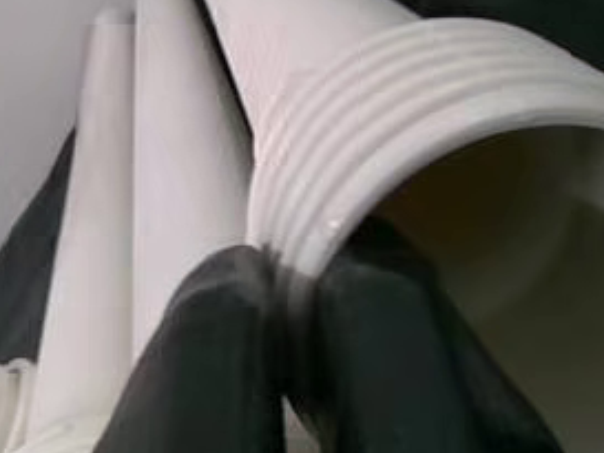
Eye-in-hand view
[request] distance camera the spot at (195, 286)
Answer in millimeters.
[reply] about 81 mm
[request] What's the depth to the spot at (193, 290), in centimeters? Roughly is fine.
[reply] about 8 cm
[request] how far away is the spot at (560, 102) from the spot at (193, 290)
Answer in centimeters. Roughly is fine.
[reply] about 4 cm
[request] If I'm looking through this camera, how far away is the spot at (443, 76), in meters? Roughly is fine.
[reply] about 0.09 m
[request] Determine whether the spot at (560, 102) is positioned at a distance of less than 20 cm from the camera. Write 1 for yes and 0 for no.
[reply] 1
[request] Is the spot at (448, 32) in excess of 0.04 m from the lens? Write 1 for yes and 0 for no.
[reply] 1
